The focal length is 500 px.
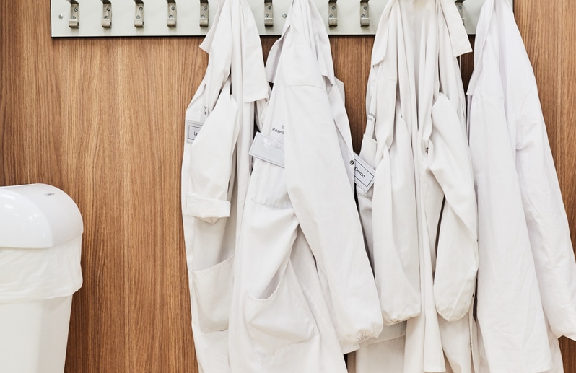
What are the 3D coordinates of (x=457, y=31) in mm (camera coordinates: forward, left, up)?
(1165, -410, 374)

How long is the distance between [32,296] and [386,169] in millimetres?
772

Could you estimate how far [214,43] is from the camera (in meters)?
1.22

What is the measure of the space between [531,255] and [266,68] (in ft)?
2.52

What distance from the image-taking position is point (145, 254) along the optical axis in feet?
4.42

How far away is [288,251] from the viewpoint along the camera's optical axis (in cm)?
112

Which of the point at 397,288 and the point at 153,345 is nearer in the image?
the point at 397,288

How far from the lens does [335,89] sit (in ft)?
3.96

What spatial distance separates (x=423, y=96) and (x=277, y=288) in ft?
1.85

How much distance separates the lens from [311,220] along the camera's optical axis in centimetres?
109

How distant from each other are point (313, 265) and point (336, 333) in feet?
0.53

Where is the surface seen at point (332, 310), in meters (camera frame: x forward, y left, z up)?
(1.16, -0.10, -0.29)

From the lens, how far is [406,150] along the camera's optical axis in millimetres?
1157

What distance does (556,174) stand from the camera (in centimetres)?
131

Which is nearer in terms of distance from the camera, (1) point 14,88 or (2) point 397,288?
(2) point 397,288

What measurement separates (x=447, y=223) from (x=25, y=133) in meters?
1.10

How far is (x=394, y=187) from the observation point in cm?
113

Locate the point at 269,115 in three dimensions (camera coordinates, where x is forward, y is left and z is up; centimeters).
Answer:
(117, 4, 17)

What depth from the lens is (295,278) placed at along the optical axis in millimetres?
1151

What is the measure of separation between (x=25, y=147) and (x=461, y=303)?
3.82 ft
